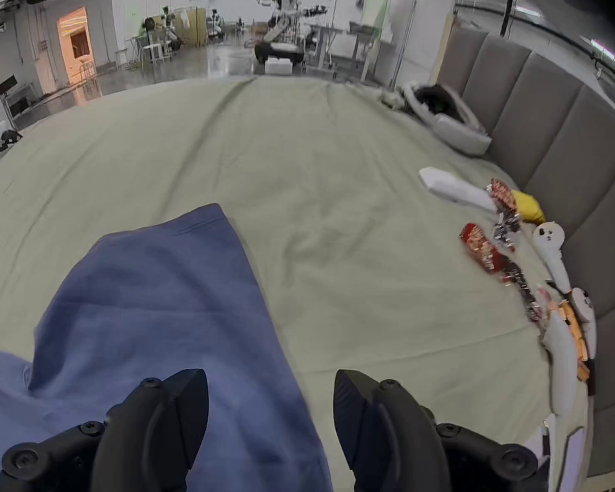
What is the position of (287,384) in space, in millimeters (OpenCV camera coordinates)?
(-10, 85, 129)

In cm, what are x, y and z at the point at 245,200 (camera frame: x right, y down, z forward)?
(-5.9, -4.5, 22.5)

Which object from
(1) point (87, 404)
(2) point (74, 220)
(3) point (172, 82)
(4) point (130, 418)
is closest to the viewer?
(4) point (130, 418)

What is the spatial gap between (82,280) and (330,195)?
25.1 centimetres

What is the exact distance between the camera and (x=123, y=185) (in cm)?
21.7

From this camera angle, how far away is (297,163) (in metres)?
0.280

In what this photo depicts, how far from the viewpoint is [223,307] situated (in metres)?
0.154

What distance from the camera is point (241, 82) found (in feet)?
1.686

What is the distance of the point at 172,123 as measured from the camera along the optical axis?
1.070 feet

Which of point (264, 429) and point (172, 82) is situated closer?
point (264, 429)

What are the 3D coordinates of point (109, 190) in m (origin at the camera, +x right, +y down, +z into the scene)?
(-0.227, -0.074, 0.209)

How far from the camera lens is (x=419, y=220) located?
25.5 cm

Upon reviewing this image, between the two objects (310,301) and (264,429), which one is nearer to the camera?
(264,429)

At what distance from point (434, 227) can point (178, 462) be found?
0.295 m

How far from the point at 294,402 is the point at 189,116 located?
440 millimetres

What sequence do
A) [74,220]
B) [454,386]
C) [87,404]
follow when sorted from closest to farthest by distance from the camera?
[87,404]
[454,386]
[74,220]

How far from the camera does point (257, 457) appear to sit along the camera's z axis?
0.098m

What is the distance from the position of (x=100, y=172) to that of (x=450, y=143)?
2.038 feet

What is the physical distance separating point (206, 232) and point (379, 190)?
19.8 centimetres

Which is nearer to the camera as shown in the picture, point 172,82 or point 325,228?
point 325,228

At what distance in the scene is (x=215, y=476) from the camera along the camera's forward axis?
0.085 metres

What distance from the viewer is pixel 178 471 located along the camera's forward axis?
0.159 ft

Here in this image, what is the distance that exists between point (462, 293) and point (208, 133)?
1.234 ft
